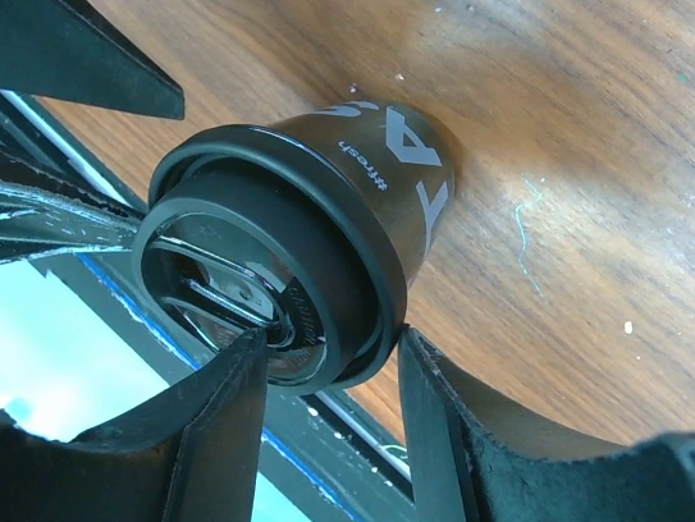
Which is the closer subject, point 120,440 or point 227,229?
point 120,440

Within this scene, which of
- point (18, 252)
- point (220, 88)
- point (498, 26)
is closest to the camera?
point (18, 252)

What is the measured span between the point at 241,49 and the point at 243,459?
192mm

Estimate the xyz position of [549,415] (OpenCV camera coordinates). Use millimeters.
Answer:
(100, 77, 249)

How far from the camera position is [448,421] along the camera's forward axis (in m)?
0.080

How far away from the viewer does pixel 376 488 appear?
350 millimetres

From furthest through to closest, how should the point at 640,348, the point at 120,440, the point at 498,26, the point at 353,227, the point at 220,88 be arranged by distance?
the point at 220,88, the point at 640,348, the point at 498,26, the point at 353,227, the point at 120,440

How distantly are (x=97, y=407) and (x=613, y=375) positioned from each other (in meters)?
0.487

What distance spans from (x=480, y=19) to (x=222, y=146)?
10.8 cm

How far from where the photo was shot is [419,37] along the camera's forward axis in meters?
0.192

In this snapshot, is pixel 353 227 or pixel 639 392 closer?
pixel 353 227

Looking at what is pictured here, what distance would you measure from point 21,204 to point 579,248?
19.3cm

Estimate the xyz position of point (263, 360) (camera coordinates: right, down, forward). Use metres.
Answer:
(-0.021, 0.025, 0.125)

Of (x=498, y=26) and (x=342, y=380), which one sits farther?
(x=498, y=26)

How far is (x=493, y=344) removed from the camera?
244 mm

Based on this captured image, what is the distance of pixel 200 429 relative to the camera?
0.240 ft

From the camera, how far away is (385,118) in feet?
0.585

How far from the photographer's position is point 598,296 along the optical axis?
0.681 feet

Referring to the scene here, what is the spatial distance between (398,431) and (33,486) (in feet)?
0.963

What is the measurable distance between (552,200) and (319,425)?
8.86 inches

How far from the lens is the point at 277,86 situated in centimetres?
23.2

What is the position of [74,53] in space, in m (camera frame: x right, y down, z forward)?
(-0.086, -0.066, 0.158)

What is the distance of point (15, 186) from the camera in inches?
4.89
